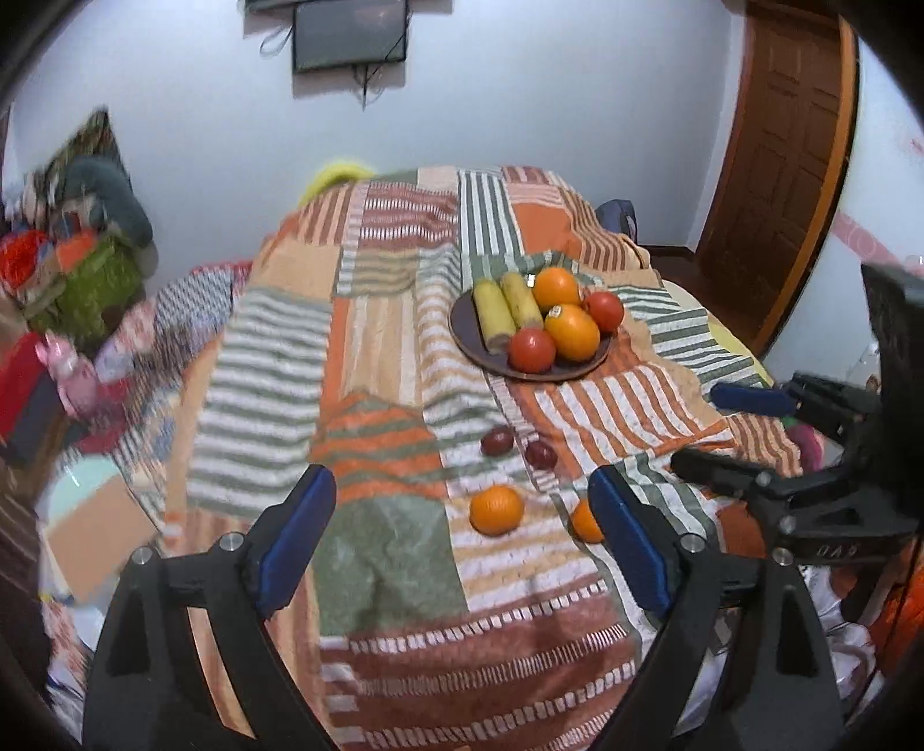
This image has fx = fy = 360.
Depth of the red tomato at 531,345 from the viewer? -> approx. 34.4 cm
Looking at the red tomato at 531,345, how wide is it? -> approx. 4.7 cm
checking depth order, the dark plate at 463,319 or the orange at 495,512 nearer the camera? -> the orange
